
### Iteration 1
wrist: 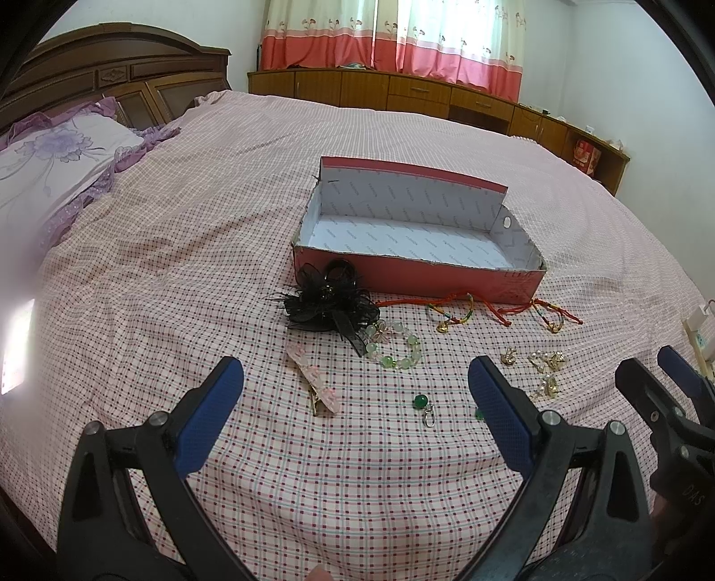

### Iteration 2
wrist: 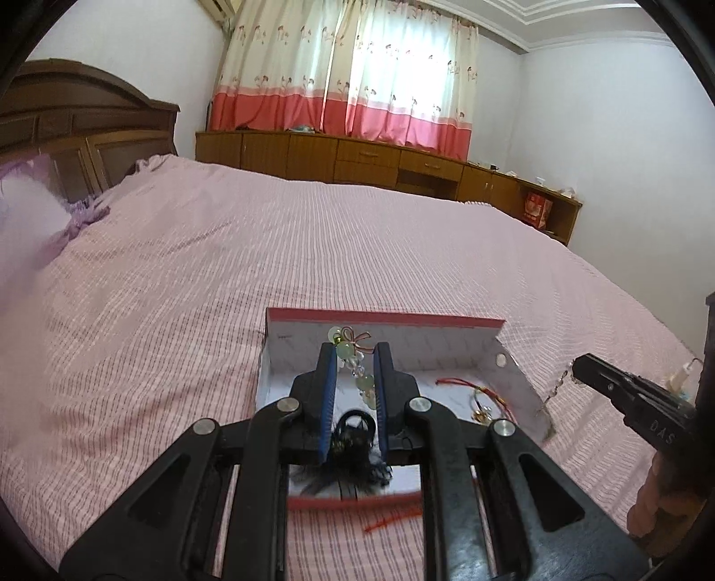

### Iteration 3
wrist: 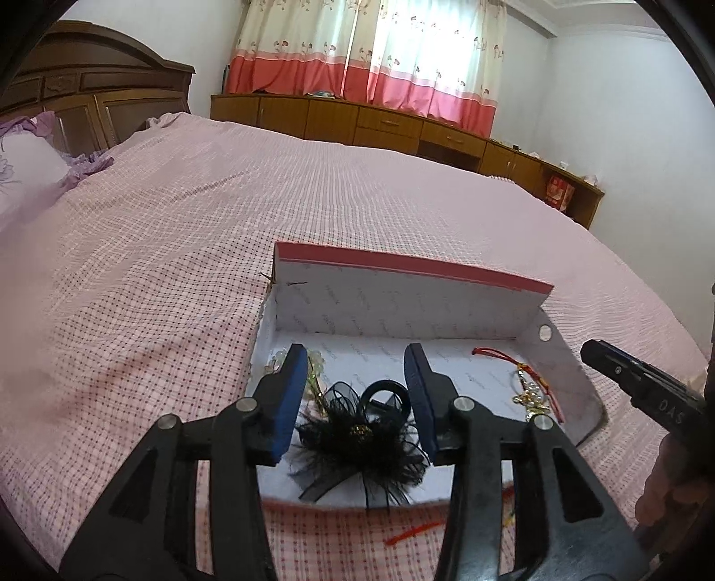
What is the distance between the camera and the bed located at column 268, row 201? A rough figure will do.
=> The bed located at column 268, row 201 sits about 443 millimeters away.
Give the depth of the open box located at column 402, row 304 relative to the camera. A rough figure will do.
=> Depth: 235 millimeters.
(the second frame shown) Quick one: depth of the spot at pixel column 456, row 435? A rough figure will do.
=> About 63 millimeters from the camera.
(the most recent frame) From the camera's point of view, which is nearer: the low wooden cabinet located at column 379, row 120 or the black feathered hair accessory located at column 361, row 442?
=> The black feathered hair accessory is closest.
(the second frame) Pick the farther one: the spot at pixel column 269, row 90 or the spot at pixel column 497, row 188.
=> The spot at pixel column 497, row 188 is farther.
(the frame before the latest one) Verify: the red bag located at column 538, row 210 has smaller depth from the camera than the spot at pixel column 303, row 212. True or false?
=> false
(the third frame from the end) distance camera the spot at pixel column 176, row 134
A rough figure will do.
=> I'd say 573 millimeters.
